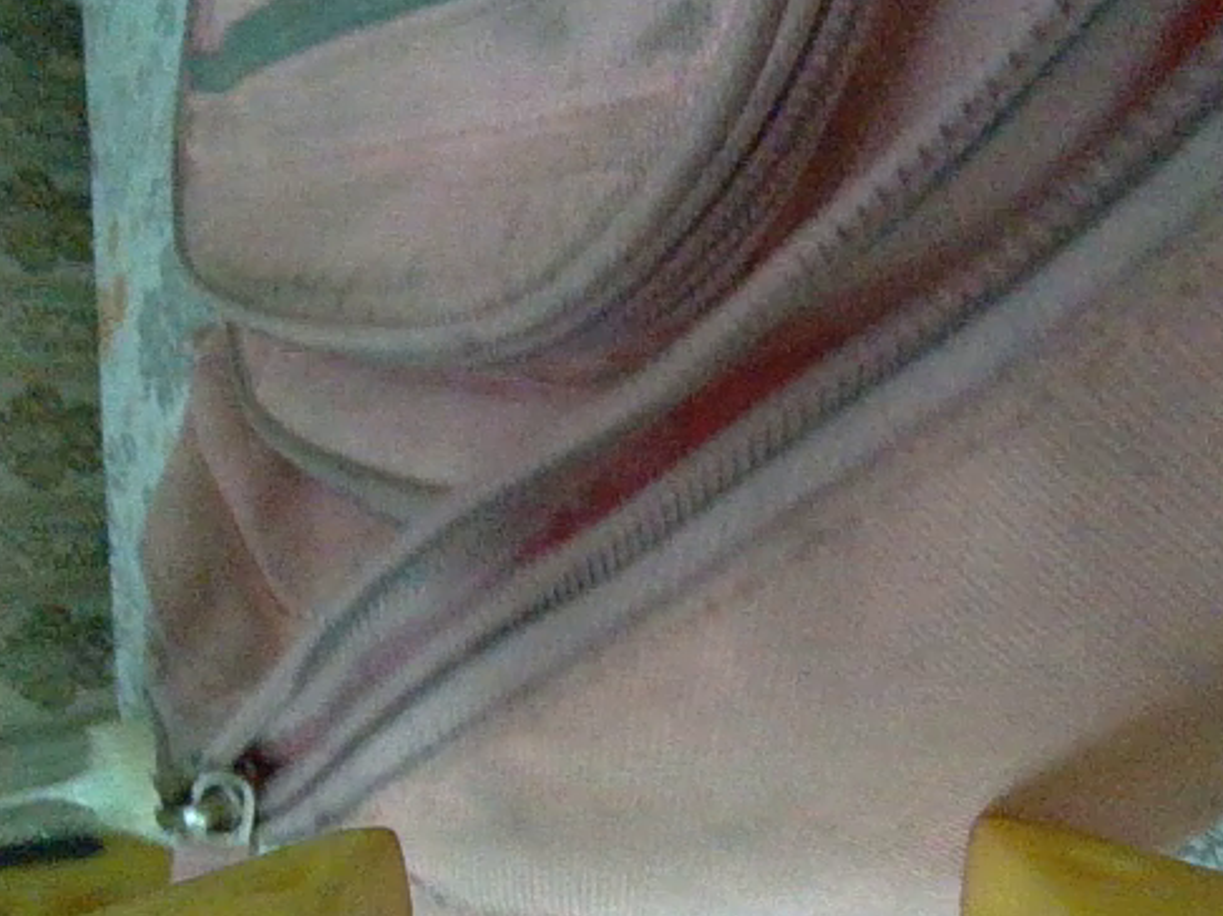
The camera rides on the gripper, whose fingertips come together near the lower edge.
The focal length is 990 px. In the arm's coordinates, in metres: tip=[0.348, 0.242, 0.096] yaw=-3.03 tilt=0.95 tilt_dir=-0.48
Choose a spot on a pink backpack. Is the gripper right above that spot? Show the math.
Pink backpack: pixel (831, 572)
Spot straight below the gripper: (767, 851)
Offset right in the image ~ 0.011 m
Offset up in the image ~ 0.029 m
Image right, in the arm's axes = (cos(yaw), sin(yaw)) = (cos(-3.03), sin(-3.03)) = (-0.994, -0.111)
Image up, in the arm's axes = (-sin(yaw), cos(yaw)) = (0.111, -0.994)
Move = offset right * image right + offset up * image up = 0.011 * (-0.994, -0.111) + 0.029 * (0.111, -0.994) = (-0.008, -0.030) m
New position = tip + move = (0.348, 0.242) + (-0.008, -0.030) = (0.340, 0.212) m
Distance to move = sqrt((-0.008)**2 + (-0.030)**2) = 0.031 m
Lined up (within 0.02 m)? 0.031 >= 0.02, so no
